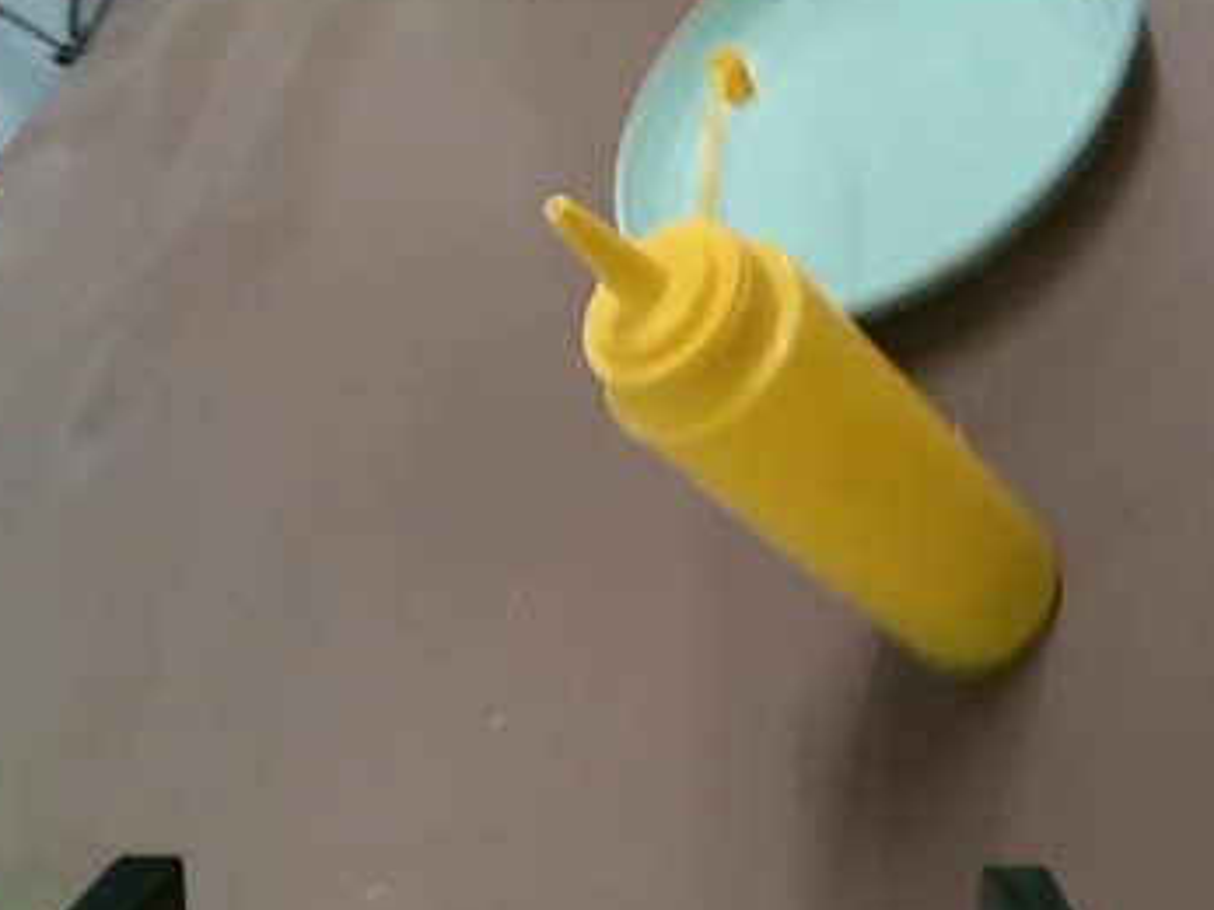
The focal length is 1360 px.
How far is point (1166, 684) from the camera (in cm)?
32.2
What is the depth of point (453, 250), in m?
0.599
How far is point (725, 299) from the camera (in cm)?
25.4
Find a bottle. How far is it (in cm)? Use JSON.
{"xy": [732, 369], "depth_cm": 25.5}
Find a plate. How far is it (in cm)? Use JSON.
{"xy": [935, 26], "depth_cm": 48.0}
